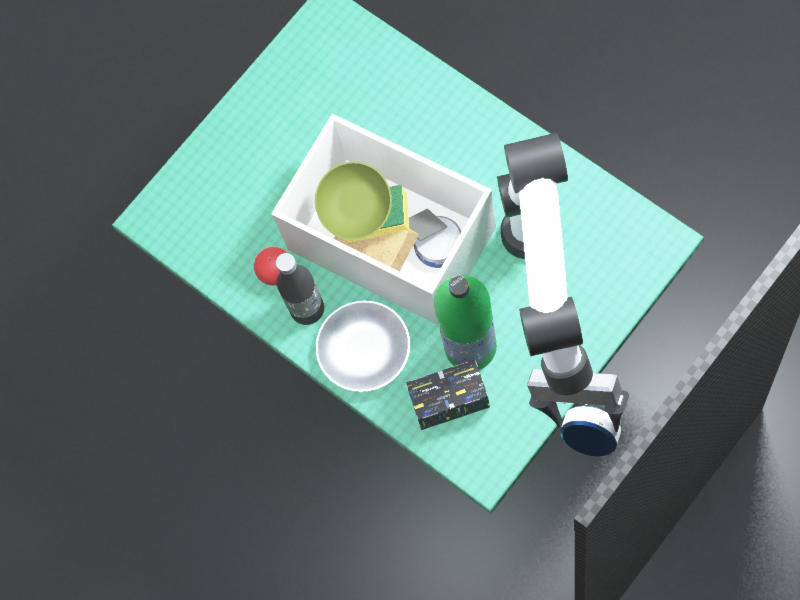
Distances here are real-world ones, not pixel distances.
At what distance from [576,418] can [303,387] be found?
1.215 m

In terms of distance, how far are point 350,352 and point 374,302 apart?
3.67 inches

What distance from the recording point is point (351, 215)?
2.859 metres

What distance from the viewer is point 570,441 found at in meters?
2.539

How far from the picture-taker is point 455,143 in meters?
3.005

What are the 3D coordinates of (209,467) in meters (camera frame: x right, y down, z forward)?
(-0.397, 0.349, 3.591)

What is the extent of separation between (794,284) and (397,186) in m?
0.681

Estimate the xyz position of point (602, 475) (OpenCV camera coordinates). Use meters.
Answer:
(0.412, 0.357, 3.505)

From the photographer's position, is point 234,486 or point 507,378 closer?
point 507,378

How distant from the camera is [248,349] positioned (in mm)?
3666

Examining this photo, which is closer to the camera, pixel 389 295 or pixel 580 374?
pixel 580 374

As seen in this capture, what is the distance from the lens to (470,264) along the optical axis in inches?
114.02

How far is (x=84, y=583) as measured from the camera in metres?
3.538

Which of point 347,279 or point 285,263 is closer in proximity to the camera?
point 285,263

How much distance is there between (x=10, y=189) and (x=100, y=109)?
270 mm

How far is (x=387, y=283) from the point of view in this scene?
111.26 inches

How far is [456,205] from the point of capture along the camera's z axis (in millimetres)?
2924
